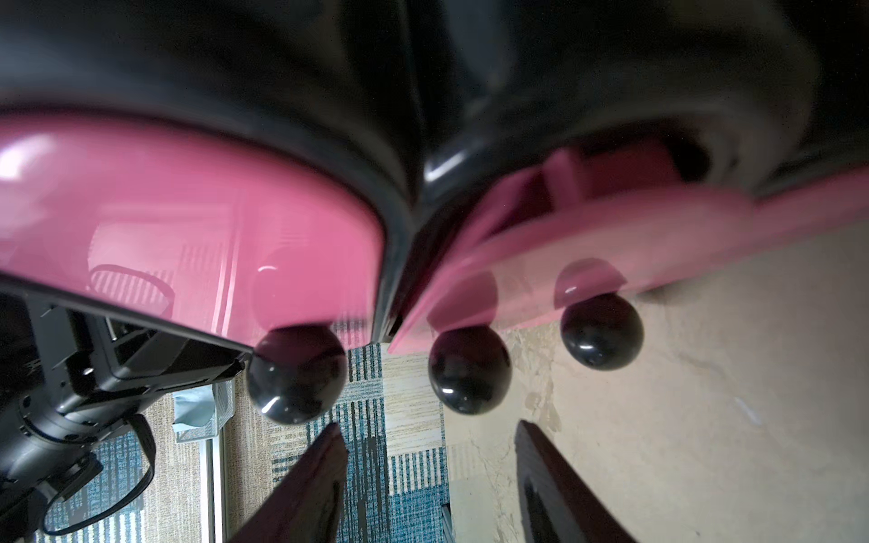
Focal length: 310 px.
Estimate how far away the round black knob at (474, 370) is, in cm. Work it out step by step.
Actual span ~ 3.3 cm
Endpoints: (429, 378), (510, 364)
Span in pixels = sqrt((510 - 429)**2 + (378 - 364)**2) = 82 px
Distance = focal length * actual span / span in pixels = 310 * 3.3 / 82 = 12.5 cm
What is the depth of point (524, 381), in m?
0.262
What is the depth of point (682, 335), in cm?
13.0
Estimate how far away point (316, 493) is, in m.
0.073
